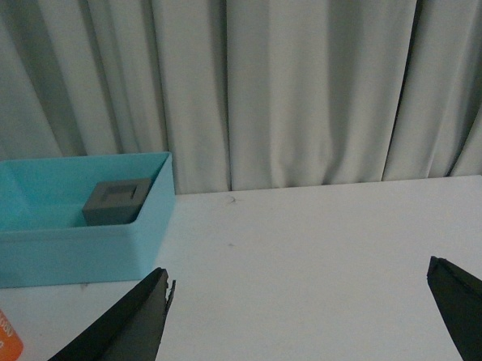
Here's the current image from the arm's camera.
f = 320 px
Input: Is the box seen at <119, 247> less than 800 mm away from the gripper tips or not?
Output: yes
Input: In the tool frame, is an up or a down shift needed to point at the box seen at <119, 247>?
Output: down
